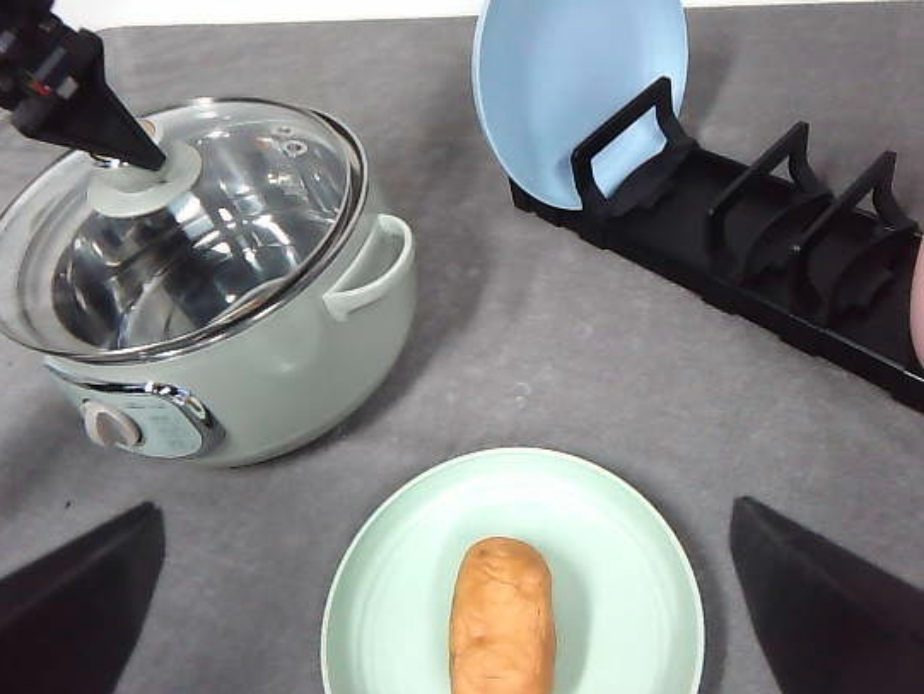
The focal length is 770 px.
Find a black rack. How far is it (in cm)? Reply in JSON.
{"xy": [738, 238], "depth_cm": 54.2}
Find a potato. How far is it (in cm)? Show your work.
Location: (504, 631)
Endpoints: (450, 631), (554, 631)
Size in the image = 554 − 450 = 104 px
Actual size ≈ 5.1 cm
Depth = focal length × actual size ÷ size in the image = 770 × 5.1 ÷ 104 = 37.8 cm
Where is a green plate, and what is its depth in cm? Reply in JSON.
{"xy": [398, 617], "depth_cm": 43.4}
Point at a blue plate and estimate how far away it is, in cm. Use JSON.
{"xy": [584, 58], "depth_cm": 58.2}
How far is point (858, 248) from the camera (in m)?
0.511
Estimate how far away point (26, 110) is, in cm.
40.3
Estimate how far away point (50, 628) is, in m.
0.086
